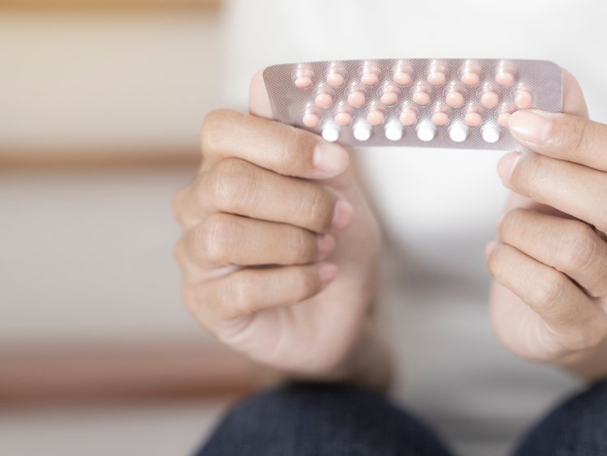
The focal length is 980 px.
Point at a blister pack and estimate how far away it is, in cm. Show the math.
Pixel: (413, 100)
Edge pixels: (269, 100), (561, 100)
Apparent size = 561 − 269 = 292 px
True size ≈ 9.3 cm
Depth = focal length × true size ÷ apparent size = 980 × 9.3 ÷ 292 = 31.2 cm
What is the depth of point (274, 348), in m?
0.361
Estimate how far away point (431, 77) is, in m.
0.308
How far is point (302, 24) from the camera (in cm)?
43.3
